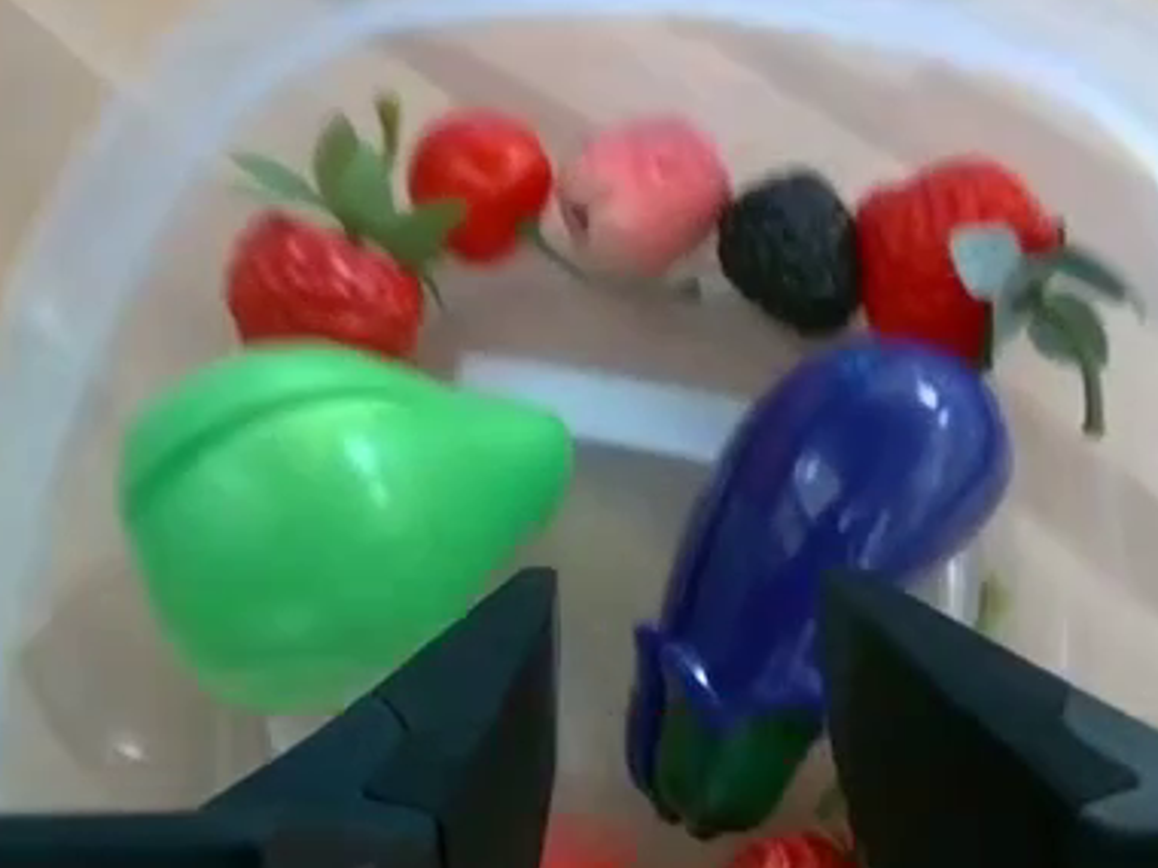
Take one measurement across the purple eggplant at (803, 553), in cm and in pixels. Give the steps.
Real size ≈ 7.0 cm
Opposite edges: (635, 780), (949, 357)
Size in pixels = √((949 - 635)² + (780 - 357)²) = 527 px
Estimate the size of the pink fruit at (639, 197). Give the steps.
Real size ≈ 2.8 cm
Opposite edges: (564, 219), (725, 173)
Size in pixels = √((725 - 564)² + (219 - 173)²) = 167 px
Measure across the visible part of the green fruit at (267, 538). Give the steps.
Real size ≈ 4.7 cm
Opposite edges: (163, 621), (455, 391)
Size in pixels = √((455 - 163)² + (621 - 391)²) = 372 px
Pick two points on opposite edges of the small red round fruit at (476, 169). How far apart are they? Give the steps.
Real size ≈ 2.3 cm
Opposite edges: (439, 120), (520, 228)
Size in pixels = √((520 - 439)² + (228 - 120)²) = 135 px
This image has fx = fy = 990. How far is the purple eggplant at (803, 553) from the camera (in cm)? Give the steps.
Depth = focal length · real size / size in pixels = 990 · 7.0 / 527 = 13.1 cm
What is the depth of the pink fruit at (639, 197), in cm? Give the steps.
Depth = focal length · real size / size in pixels = 990 · 2.8 / 167 = 16.6 cm
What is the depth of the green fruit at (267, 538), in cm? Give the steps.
Depth = focal length · real size / size in pixels = 990 · 4.7 / 372 = 12.5 cm
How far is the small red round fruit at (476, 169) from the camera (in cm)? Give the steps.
Depth = focal length · real size / size in pixels = 990 · 2.3 / 135 = 16.9 cm
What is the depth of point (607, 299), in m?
0.181
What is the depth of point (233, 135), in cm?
20.3
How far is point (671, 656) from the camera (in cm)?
12.6
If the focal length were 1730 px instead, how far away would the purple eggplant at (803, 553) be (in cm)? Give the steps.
Depth = focal length · real size / size in pixels = 1730 · 7.0 / 527 = 23.0 cm
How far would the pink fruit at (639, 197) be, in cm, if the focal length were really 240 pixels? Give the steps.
Depth = focal length · real size / size in pixels = 240 · 2.8 / 167 = 4.0 cm
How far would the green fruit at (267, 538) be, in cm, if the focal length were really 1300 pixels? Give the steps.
Depth = focal length · real size / size in pixels = 1300 · 4.7 / 372 = 16.4 cm
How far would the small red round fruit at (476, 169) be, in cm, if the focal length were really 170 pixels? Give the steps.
Depth = focal length · real size / size in pixels = 170 · 2.3 / 135 = 2.9 cm
